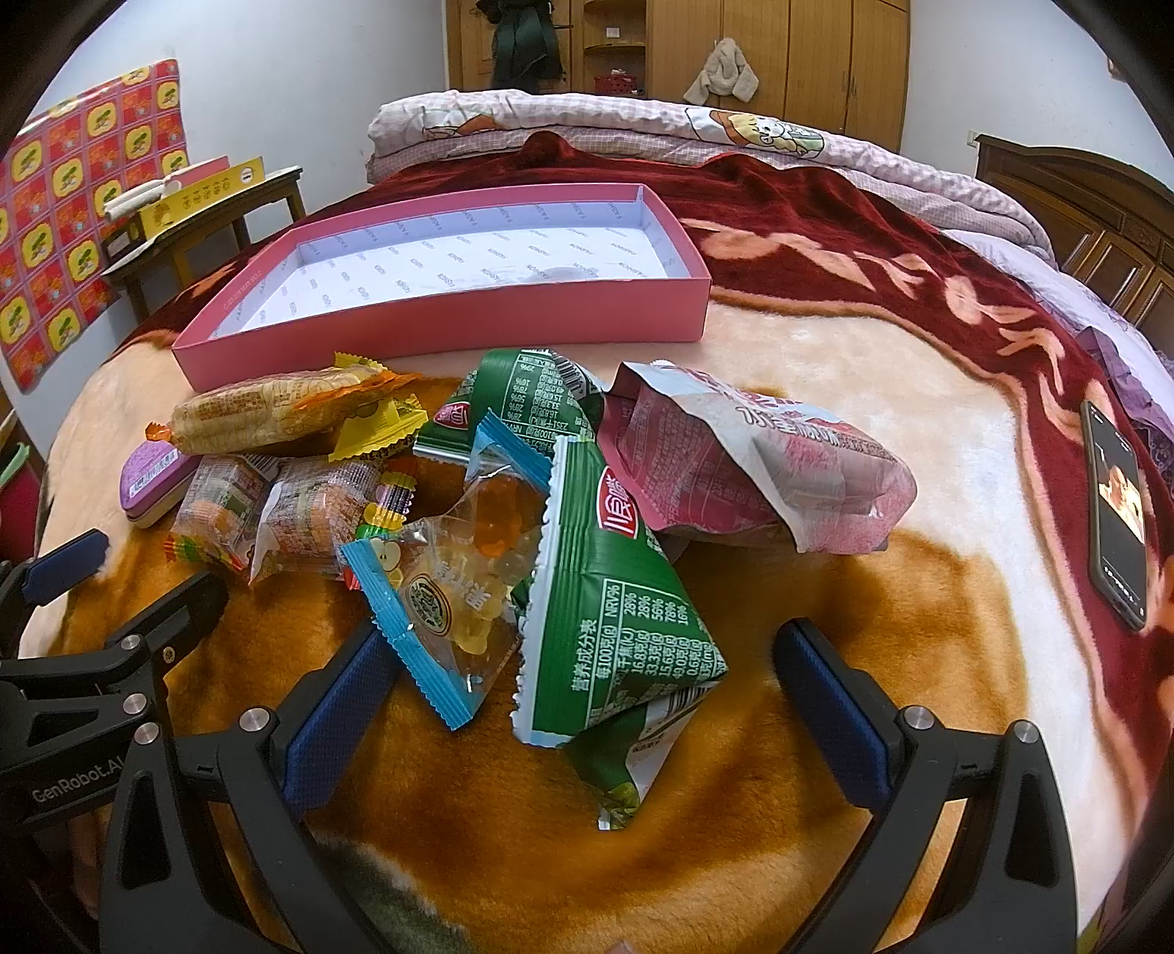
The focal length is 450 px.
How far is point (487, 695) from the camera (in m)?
0.099
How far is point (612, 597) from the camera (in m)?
0.070
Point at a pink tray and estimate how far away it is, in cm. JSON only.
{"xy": [585, 263], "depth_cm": 24.1}
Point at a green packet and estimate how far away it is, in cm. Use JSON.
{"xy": [536, 389], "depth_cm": 11.4}
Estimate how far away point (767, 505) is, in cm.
7.9
